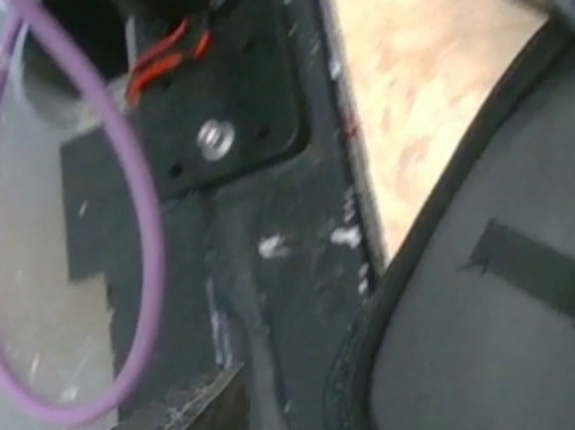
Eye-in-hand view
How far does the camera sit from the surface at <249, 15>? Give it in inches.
roughly 14.1 in
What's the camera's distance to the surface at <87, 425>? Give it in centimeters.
roughly 34.8 cm
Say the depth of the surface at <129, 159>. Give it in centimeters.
roughly 33.1 cm
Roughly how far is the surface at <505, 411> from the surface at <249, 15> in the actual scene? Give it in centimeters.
roughly 18.9 cm
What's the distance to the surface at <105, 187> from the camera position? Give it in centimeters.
roughly 37.8 cm
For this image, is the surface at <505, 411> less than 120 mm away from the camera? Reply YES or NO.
NO
